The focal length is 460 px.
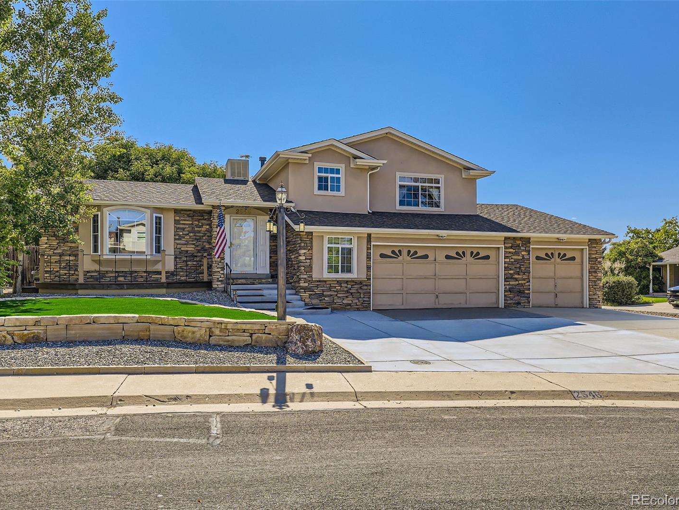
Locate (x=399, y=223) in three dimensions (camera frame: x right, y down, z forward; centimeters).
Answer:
(213, -113, 1668)

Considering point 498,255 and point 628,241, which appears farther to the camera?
point 628,241

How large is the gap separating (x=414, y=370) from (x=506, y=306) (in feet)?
35.1

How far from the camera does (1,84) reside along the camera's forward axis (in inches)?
540

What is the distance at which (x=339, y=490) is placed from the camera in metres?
3.82

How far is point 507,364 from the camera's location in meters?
8.68

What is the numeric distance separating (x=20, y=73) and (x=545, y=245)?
1904 centimetres

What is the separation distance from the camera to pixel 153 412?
18.5ft

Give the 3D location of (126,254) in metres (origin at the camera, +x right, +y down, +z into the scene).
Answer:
(-7.46, -0.03, 15.98)

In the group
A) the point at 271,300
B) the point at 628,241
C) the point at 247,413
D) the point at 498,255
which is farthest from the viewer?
the point at 628,241

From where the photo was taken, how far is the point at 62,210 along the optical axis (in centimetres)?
1424

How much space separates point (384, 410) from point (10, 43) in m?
16.7

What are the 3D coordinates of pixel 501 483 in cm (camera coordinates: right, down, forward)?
(139, 196, 403)

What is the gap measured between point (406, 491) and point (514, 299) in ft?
49.4

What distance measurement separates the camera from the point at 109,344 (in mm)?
8304

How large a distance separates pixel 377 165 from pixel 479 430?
13327 millimetres

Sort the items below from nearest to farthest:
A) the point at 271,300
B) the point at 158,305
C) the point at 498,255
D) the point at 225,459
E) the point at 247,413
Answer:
1. the point at 225,459
2. the point at 247,413
3. the point at 158,305
4. the point at 271,300
5. the point at 498,255

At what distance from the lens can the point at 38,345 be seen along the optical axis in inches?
317

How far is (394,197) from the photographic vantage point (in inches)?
737

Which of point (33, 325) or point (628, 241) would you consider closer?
point (33, 325)

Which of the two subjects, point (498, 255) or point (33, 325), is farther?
point (498, 255)

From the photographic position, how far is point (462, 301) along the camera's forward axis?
678 inches

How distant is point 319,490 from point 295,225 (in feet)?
40.0
